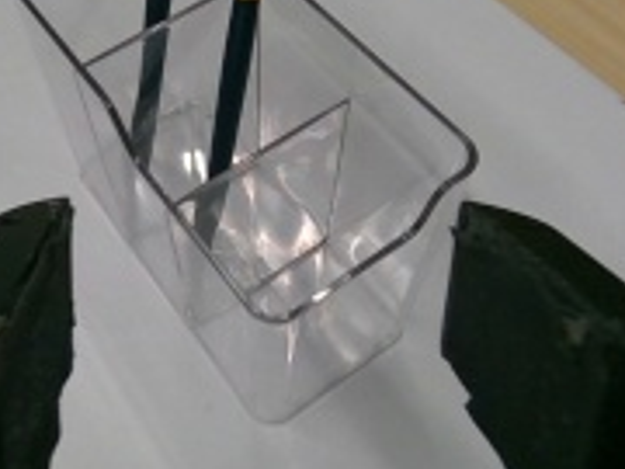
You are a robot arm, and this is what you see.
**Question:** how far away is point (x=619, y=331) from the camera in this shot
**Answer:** 7.5 cm

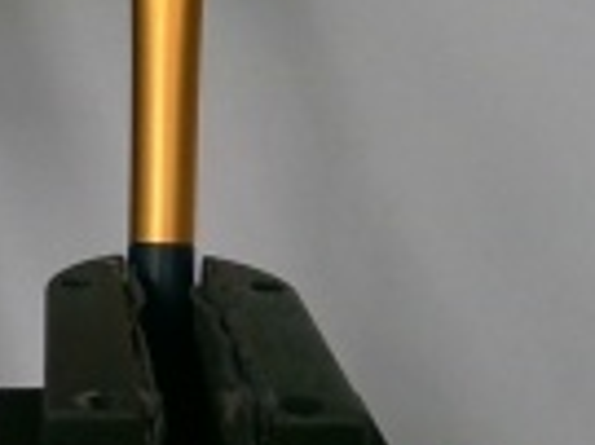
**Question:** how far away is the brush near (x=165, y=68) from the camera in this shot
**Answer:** 8.8 cm

